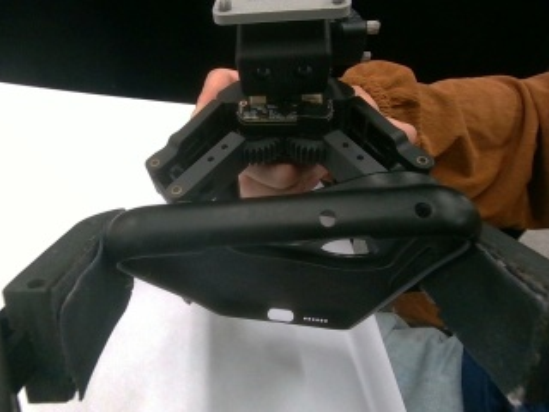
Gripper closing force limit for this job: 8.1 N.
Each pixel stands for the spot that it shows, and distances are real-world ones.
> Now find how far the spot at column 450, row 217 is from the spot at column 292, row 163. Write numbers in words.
Thirteen centimetres
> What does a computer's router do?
Directs data between networks
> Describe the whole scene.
A black gripper with geared linkages holds a black phone-case-like object between its two padded fingers. Behind it, a person in an orange-brown sleeve has a hand on the gripper. Below is a bright white surface, and the background at the top is dark.
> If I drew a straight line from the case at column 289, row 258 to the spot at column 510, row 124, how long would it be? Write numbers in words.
Thirty-one centimetres
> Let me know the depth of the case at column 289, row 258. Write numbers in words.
Ten centimetres
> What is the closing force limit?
The closing force limit is 8.1 N.
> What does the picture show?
A black two-fingered gripper holding a black object that looks like a phone case, above a white surface.
